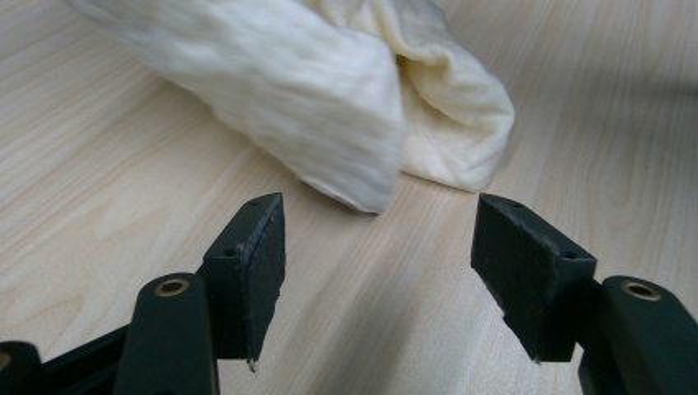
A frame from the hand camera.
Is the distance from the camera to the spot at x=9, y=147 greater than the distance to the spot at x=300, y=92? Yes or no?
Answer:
Yes
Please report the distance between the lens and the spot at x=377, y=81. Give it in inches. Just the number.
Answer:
4.8
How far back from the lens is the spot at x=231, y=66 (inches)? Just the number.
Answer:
4.6
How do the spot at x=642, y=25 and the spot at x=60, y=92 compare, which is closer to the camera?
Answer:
spot at x=60, y=92
